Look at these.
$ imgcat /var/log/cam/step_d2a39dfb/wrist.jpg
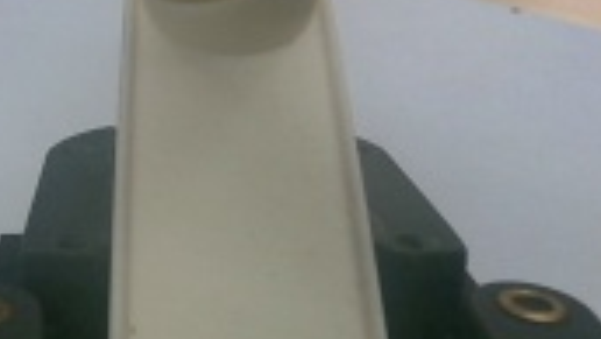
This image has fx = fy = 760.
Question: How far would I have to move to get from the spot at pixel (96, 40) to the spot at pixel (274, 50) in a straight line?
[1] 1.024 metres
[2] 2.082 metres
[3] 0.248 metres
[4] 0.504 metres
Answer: [3]

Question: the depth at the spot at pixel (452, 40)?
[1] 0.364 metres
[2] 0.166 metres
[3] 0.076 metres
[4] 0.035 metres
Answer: [1]

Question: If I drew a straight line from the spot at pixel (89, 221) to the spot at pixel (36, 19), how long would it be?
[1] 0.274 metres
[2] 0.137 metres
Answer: [1]

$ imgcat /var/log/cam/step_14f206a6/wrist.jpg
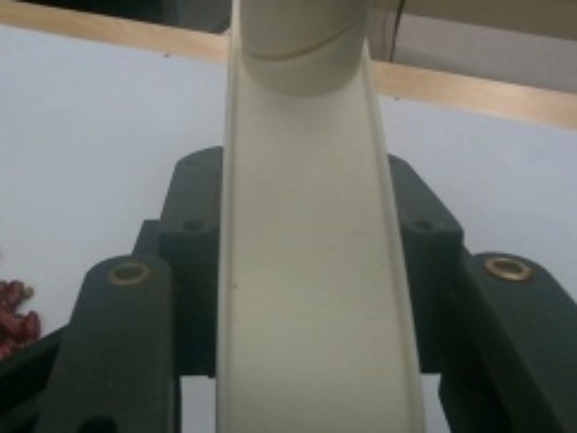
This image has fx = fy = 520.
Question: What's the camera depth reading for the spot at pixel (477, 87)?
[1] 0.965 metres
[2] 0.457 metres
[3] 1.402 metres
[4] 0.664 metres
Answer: [2]

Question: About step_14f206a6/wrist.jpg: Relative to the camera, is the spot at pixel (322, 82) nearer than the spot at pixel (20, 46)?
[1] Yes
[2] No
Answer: [1]

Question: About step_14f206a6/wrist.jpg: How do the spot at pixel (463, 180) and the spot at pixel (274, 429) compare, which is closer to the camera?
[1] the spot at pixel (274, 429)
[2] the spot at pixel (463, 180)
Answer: [1]

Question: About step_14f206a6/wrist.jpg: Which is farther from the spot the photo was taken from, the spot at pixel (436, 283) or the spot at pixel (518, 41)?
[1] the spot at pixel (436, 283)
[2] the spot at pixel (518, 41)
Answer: [2]

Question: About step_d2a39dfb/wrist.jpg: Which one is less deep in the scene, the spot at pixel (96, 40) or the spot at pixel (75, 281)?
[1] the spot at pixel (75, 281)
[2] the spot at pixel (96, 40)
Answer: [1]

